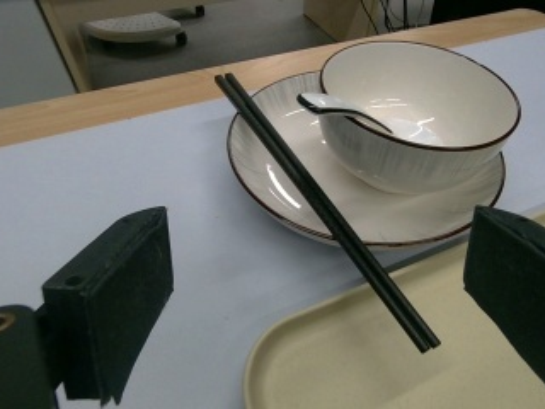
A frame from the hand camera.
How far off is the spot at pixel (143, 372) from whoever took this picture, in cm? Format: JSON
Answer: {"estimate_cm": 18}
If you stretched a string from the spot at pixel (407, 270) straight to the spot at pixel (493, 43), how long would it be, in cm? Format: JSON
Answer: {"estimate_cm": 35}
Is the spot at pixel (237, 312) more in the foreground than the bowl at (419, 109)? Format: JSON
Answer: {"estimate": true}
